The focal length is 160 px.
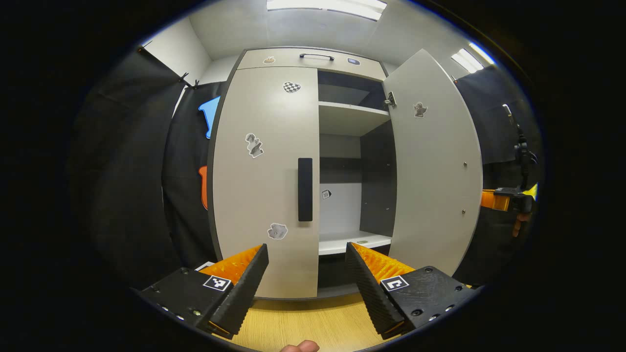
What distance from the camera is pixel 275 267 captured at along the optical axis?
0.322 m

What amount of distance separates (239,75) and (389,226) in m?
0.707

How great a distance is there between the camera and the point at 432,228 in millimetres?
257

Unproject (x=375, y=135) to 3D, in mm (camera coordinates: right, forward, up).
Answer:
(242, 543, 185)

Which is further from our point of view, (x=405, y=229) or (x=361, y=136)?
(x=361, y=136)

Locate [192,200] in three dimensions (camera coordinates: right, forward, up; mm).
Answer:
(-599, 611, -127)

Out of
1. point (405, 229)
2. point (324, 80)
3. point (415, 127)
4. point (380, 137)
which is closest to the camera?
point (415, 127)

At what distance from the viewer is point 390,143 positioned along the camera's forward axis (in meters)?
0.449

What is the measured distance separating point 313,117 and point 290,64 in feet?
0.753

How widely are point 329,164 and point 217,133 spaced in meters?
0.465

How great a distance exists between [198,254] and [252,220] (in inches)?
25.63

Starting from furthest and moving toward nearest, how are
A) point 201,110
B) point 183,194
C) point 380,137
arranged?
point 201,110 → point 183,194 → point 380,137

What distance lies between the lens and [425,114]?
0.263 meters

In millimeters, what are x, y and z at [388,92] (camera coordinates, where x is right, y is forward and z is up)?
(245, 385, 311)

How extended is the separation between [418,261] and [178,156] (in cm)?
109.4

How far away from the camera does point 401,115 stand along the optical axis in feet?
1.166

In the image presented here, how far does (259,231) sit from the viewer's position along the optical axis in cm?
31.9

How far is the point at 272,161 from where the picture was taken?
1.076 feet

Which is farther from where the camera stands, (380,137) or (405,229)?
(380,137)

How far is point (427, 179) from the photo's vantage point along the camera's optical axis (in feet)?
0.943

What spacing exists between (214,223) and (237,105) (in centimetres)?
32.3

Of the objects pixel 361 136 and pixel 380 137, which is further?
pixel 361 136

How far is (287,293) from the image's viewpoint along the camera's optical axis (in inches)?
12.81
